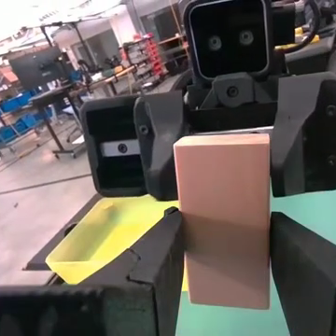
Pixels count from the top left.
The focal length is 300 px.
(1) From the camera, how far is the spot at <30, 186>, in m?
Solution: 4.09 metres
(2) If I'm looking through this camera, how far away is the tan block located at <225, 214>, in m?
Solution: 0.10 metres
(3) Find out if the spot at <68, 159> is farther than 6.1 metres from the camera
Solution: No
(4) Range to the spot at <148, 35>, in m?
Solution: 5.12 metres
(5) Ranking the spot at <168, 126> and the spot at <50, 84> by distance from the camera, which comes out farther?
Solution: The spot at <50, 84>
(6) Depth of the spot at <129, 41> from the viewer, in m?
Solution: 5.14 metres
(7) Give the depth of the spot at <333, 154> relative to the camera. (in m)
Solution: 0.14 metres
